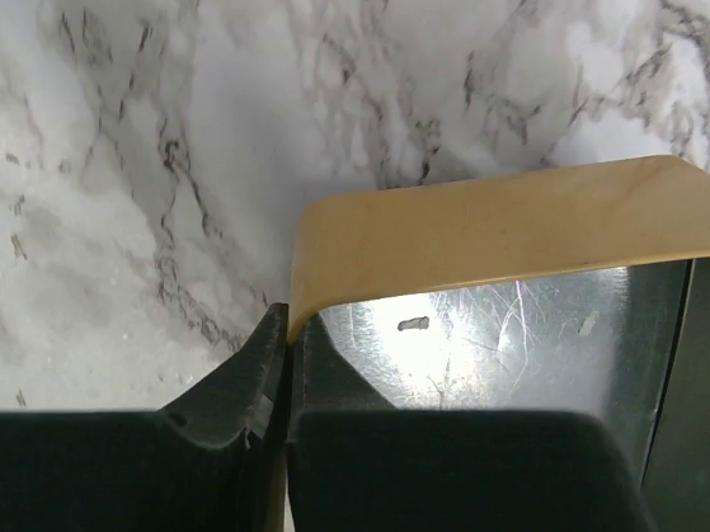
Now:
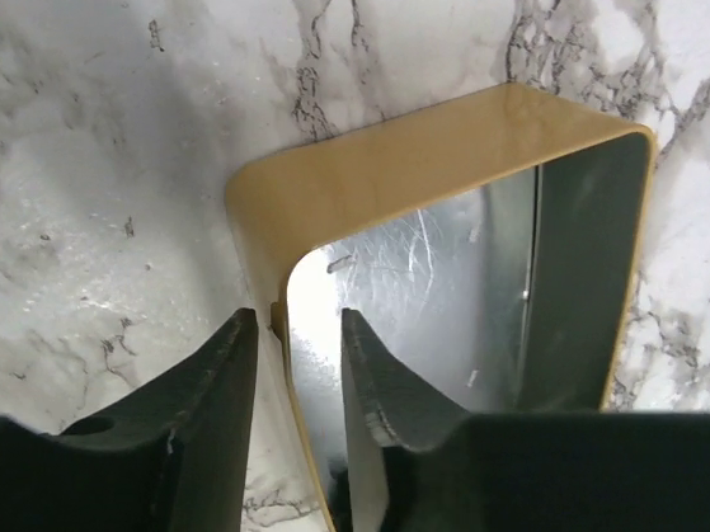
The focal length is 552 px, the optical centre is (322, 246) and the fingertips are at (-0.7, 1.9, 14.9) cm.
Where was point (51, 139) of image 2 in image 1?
out of view
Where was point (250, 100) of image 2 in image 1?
[113, 289]
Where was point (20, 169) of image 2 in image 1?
out of view
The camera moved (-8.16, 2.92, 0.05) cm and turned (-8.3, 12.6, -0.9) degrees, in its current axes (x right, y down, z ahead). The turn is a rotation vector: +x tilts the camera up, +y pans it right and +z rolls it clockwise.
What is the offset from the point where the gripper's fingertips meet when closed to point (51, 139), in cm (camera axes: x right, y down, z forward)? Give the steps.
Same point in image 1: out of view, so can't triangulate
Estimated depth ≈ 13.9 cm
Right of the camera = (x − centre x) × depth ÷ focal length = (51 − 322) × 13.9 ÷ 552 = -6.8 cm
Down from the camera = (y − centre y) × depth ÷ focal length = (139 − 246) × 13.9 ÷ 552 = -2.7 cm
Offset = (right, down, depth) − fingertips = (-6.8, -2.7, 13.9) − (-0.7, 1.9, 14.9) = (-6.1, -4.6, -1.0) cm
If I closed now, would that point be between the fingertips? no
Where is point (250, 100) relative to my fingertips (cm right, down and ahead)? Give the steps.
Same point in image 1: (113, 289)
Lens distortion: small
Without the rotation = (113, 289) rotated by (8.3, -12.6, 0.9) degrees = (-41, 204)
Disparity in x = -41 − 250 = -291 px
Pixels from centre = -41 − 322 = -363 px
Depth = (focal length × move right − pixels from centre × move ahead) ÷ disparity = (552 × (-8.16) − (-363) × 0.05) ÷ (-291) = (-4504.32 − (-18.15)) ÷ (-291) = -4486.17 ÷ (-291) = 15.4 cm
Right of the camera = (x − centre x) × depth ÷ focal length = (250 − 322) × 15.4 ÷ 552 = -2.0 cm
Down from the camera = (y − centre y) × depth ÷ focal length = (100 − 246) × 15.4 ÷ 552 = -4.1 cm
Offset = (right, down, depth) − fingertips = (-2.0, -4.1, 15.4) − (-0.7, 1.9, 14.9) = (-1.3, -6.0, 0.5) cm
If I closed now, would that point be between the fingertips? no
